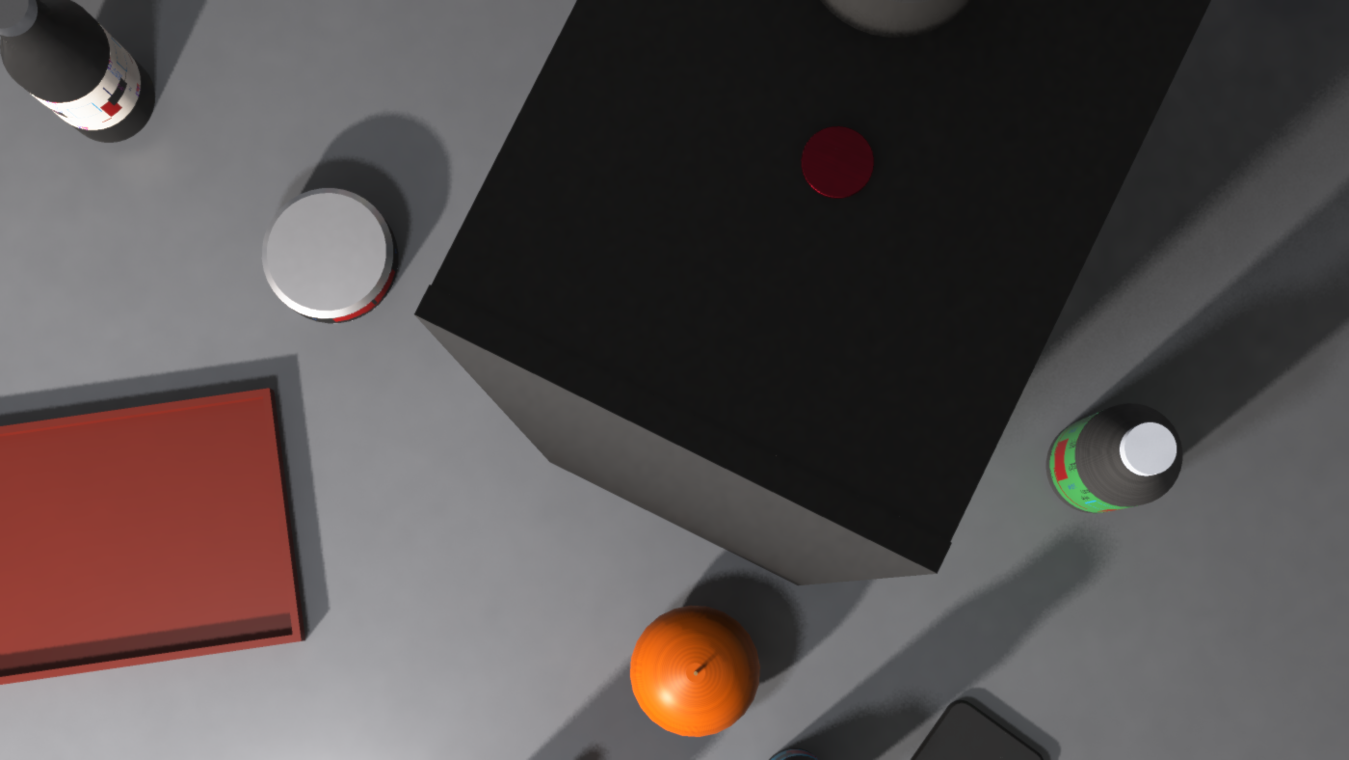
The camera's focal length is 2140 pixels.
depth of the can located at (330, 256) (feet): 4.5
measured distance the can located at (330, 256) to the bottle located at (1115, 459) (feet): 1.7
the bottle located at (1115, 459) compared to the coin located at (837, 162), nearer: coin
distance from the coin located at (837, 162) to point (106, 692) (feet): 2.9
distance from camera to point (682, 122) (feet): 2.2
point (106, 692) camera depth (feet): 4.5
